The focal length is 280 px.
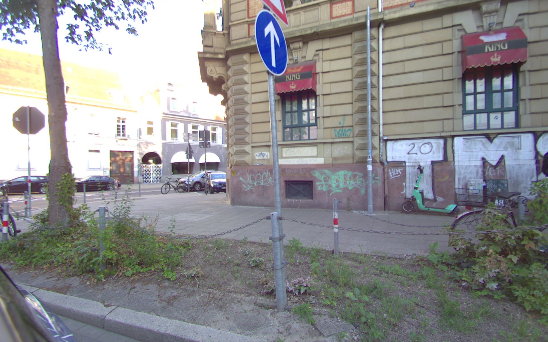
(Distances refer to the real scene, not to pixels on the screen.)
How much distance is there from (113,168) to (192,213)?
1065 inches

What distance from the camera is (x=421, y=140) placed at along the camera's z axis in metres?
7.39

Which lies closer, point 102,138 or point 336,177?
point 336,177

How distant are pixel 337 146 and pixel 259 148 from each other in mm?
2493

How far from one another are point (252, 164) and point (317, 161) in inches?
84.4

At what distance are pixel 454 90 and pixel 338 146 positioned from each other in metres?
3.11

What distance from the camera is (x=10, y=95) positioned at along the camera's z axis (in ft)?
81.7

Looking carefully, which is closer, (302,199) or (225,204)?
(302,199)

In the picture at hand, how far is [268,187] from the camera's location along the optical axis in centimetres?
887

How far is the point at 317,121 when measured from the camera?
8.47 m

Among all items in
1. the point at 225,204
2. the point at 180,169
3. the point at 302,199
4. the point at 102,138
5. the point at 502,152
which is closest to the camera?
the point at 502,152

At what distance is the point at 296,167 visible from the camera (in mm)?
8466

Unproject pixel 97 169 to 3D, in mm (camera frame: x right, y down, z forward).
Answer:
(-18073, -66, 29826)

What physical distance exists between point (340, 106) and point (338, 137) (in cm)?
88

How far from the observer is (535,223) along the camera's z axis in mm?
3081

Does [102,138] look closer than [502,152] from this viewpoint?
No

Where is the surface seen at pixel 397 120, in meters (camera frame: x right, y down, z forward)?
(3.40, -1.29, 7.60)

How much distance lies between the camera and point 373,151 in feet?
24.7

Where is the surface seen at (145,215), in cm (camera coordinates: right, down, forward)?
(-360, 128, 824)

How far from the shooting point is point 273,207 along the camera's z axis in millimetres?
8808

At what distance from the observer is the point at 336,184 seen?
798 centimetres

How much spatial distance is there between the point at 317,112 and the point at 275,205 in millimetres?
3003

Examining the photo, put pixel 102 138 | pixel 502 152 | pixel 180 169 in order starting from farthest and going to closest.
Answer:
pixel 180 169
pixel 102 138
pixel 502 152
